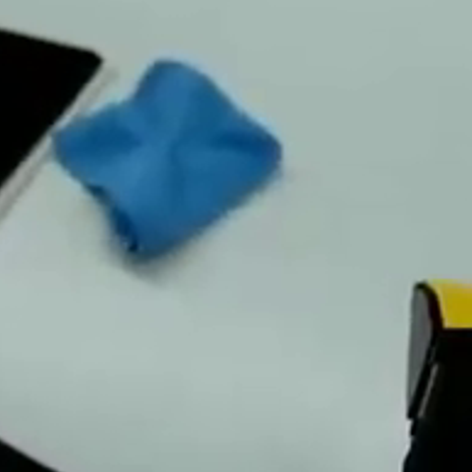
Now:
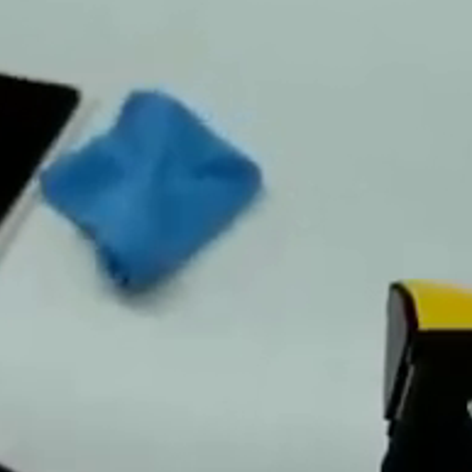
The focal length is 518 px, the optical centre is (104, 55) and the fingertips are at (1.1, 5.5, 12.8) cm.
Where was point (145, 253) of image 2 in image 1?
[157, 220]
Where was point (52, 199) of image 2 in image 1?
[64, 159]
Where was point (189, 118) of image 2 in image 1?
[211, 90]
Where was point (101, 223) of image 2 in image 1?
[113, 187]
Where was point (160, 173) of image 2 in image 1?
[178, 145]
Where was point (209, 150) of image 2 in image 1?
[229, 121]
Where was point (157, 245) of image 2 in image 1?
[170, 214]
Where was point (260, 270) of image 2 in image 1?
[274, 249]
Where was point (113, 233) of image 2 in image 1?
[125, 197]
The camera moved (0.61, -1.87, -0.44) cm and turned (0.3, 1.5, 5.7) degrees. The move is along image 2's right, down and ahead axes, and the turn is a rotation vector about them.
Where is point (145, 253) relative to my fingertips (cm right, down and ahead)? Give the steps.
Same point in image 1: (157, 220)
Lens distortion: too large to triangulate
Estimated depth ≈ 21.4 cm
Right of the camera ≈ 1.8 cm
Down from the camera ≈ 8.6 cm
From the fingertips = (right, down, depth) - fingertips = (1.8, 8.6, 21.4) - (1.1, 5.5, 12.8) = (0.7, 3.1, 8.6) cm
If I closed now, would that point be between the fingertips? no
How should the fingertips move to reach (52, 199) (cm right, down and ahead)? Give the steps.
Same point in image 1: (64, 159)
Lens distortion: small
Corrected for the turn = (64, 159) rotated by (-0.3, -1.5, -5.7) degrees = (61, 166)
Disparity in y = 166 - 199 = -33 px
Pixels from centre = 166 - 55 = 111 px
Depth = (focal length * move down - pixels from centre * move ahead) / disparity = (518 * (-1.87) - 111 * (-0.44)) / (-33) = (-968.66 - (-48.84)) / (-33) = -919.82 / (-33) = 27.9 cm
Right of the camera ≈ -2.9 cm
Down from the camera ≈ 8.0 cm
From the fingertips = (right, down, depth) - fingertips = (-2.9, 8.0, 27.9) - (1.1, 5.5, 12.8) = (-4.0, 2.5, 15.1) cm
If I closed now, would that point be between the fingertips? no
